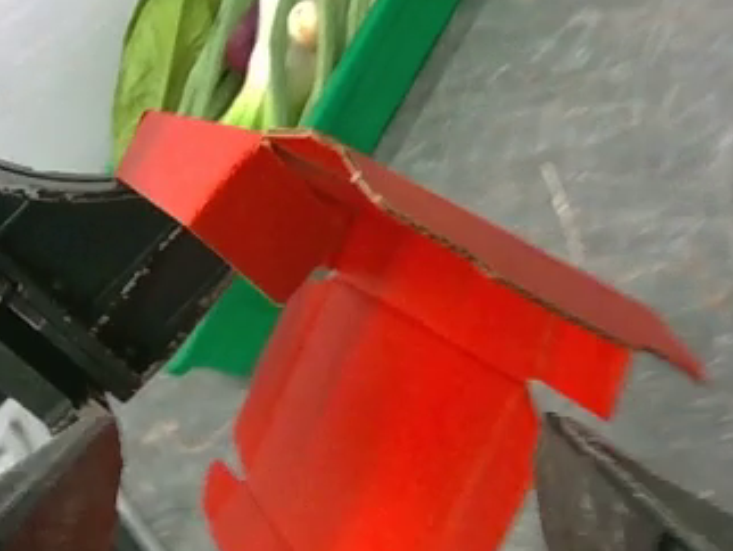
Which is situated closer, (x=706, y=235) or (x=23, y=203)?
(x=23, y=203)

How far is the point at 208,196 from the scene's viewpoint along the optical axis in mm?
165

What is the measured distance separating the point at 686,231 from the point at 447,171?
0.168 m

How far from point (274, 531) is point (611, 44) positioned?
1.165ft

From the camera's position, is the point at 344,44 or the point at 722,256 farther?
the point at 344,44

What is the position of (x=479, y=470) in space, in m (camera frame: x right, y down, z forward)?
(0.025, 0.044, 0.200)

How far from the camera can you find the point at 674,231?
1.423ft

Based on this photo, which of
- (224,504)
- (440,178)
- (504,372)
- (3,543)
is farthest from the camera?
(440,178)

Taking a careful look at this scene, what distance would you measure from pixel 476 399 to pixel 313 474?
77 mm

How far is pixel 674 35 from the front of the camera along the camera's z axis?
480mm

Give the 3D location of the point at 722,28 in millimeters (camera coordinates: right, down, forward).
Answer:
(180, -124, 462)

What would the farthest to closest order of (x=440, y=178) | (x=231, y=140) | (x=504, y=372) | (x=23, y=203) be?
(x=440, y=178) > (x=23, y=203) > (x=504, y=372) > (x=231, y=140)

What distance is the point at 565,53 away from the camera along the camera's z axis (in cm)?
52.8

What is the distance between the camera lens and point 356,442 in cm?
25.1

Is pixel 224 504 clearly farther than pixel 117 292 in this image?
Yes

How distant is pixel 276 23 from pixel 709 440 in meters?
0.371

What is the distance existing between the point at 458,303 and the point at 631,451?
8.40 inches

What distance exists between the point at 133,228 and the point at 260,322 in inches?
12.99

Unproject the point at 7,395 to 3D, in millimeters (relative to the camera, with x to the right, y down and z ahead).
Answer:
(-100, 33, 243)

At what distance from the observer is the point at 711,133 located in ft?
1.448

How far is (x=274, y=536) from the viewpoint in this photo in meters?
0.271

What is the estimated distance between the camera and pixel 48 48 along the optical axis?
0.723m

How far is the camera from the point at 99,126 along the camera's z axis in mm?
766
